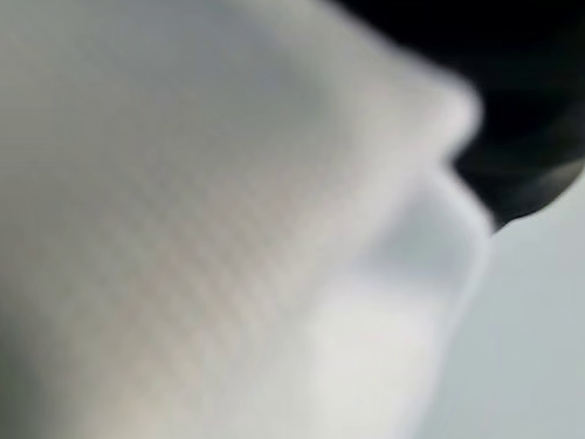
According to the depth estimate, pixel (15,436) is 2.6 inches from the camera.
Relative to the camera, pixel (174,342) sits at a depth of 2.9 inches.
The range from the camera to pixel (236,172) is 3.3 inches.
